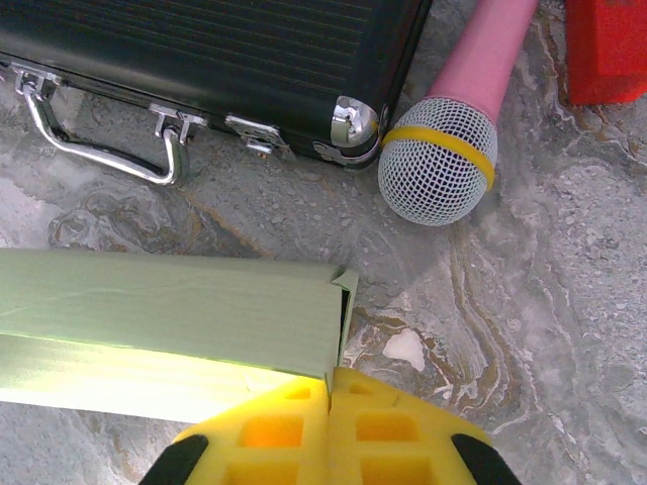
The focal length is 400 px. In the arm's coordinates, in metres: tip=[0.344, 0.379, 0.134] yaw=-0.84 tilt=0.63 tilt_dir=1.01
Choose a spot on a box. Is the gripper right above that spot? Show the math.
Box: at (172, 303)
Going straight down, the gripper lands at: (370, 345)
Error right in the image ≈ -0.032 m
Error up in the image ≈ 0.021 m
Image right, in the arm's axes = (cos(yaw), sin(yaw)) = (cos(-0.84), sin(-0.84)) = (0.667, -0.745)
Image up, in the arm's axes = (-sin(yaw), cos(yaw)) = (0.745, 0.667)
Move = error right * image right + error up * image up = -0.032 * (0.667, -0.745) + 0.021 * (0.745, 0.667) = (-0.006, 0.038) m
Target = tip + move = (0.344, 0.379) + (-0.006, 0.038) = (0.338, 0.417) m
Length of the move = sqrt((-0.006)^2 + 0.038^2) = 0.038 m
Lined up (within 0.02 m)? 0.038 >= 0.02, so no
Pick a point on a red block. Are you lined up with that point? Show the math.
Red block: at (608, 50)
Going straight down, the gripper lands at: (370, 345)
Error right in the image ≈ 0.110 m
Error up in the image ≈ 0.127 m
Image right, in the arm's axes = (cos(yaw), sin(yaw)) = (cos(-0.84), sin(-0.84)) = (0.667, -0.745)
Image up, in the arm's axes = (-sin(yaw), cos(yaw)) = (0.745, 0.667)
Move = error right * image right + error up * image up = 0.110 * (0.667, -0.745) + 0.127 * (0.745, 0.667) = (0.168, 0.003) m
Target = tip + move = (0.344, 0.379) + (0.168, 0.003) = (0.512, 0.382) m
Length of the move = sqrt(0.168^2 + 0.003^2) = 0.168 m
Lined up (within 0.02 m)? 0.168 >= 0.02, so no
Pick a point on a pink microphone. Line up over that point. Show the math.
Pink microphone: at (440, 162)
Going straight down, the gripper lands at: (370, 345)
Error right in the image ≈ 0.035 m
Error up in the image ≈ 0.077 m
Image right, in the arm's axes = (cos(yaw), sin(yaw)) = (cos(-0.84), sin(-0.84)) = (0.667, -0.745)
Image up, in the arm's axes = (-sin(yaw), cos(yaw)) = (0.745, 0.667)
Move = error right * image right + error up * image up = 0.035 * (0.667, -0.745) + 0.077 * (0.745, 0.667) = (0.081, 0.025) m
Target = tip + move = (0.344, 0.379) + (0.081, 0.025) = (0.425, 0.404) m
Length of the move = sqrt(0.081^2 + 0.025^2) = 0.085 m
Already lined up (within 0.02 m)? 0.085 >= 0.02, so no
